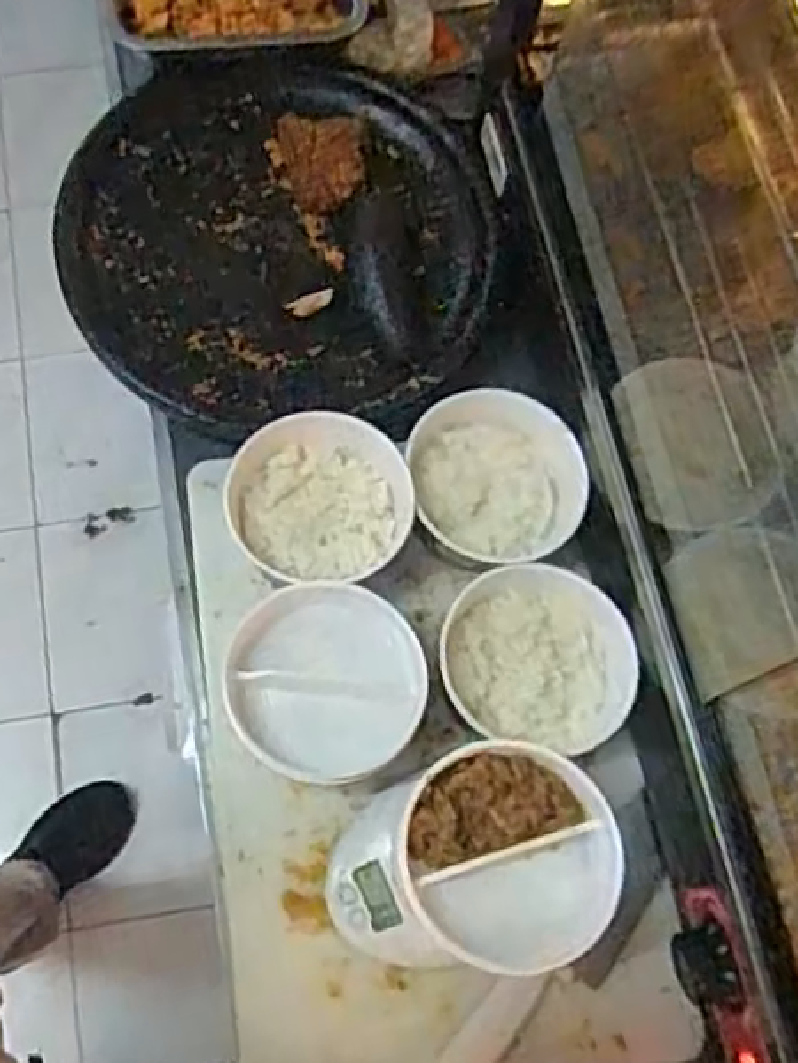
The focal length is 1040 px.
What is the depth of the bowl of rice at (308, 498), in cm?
73.7
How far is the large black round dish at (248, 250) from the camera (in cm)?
82.6
